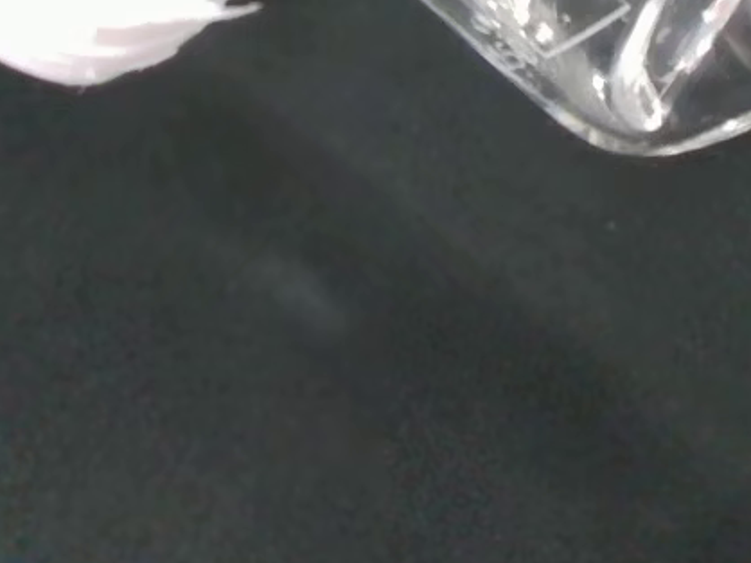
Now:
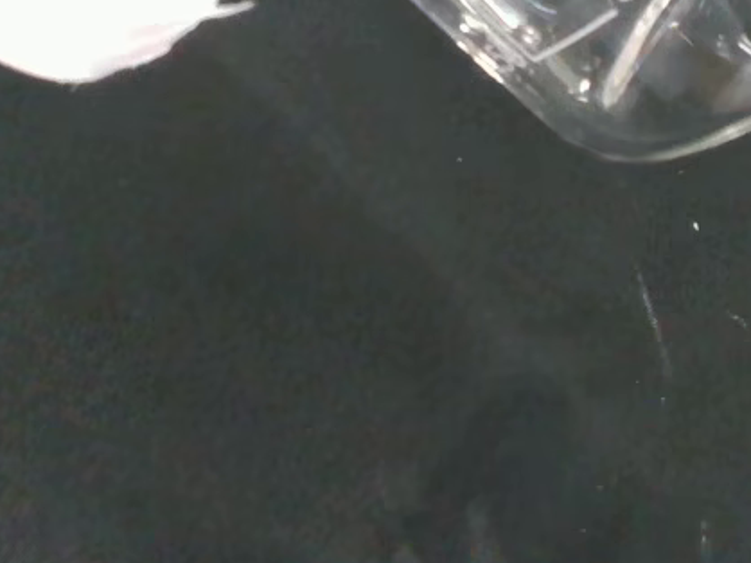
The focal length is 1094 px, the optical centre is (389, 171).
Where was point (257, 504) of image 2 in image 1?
out of view
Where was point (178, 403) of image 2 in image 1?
[303, 542]
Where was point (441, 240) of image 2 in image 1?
[602, 323]
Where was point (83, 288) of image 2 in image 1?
[192, 411]
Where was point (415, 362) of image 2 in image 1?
[589, 477]
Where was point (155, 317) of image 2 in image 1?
[271, 439]
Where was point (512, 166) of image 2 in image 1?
[681, 228]
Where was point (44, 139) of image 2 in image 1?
[147, 254]
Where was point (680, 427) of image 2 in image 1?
out of view
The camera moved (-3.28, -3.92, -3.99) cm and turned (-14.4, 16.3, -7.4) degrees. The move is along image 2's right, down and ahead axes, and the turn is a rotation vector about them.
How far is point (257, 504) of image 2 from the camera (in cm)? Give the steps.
In image 1: out of view, so can't triangulate
Depth: about 23.9 cm
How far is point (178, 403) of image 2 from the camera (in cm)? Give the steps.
In image 1: (303, 542)
Lens distortion: small
Corrected for the turn = (303, 542) rotated by (14.4, -16.3, 7.4) degrees = (-46, 233)
Disparity in x = -46 - 178 = -224 px
Pixels from centre = -46 - 389 = -435 px
Depth = (focal length * move right - pixels from centre * move ahead) / disparity = (1094 * (-3.28) - (-435) * (-3.99)) / (-224) = (-3588.32 - 1735.65) / (-224) = -5323.97 / (-224) = 23.8 cm
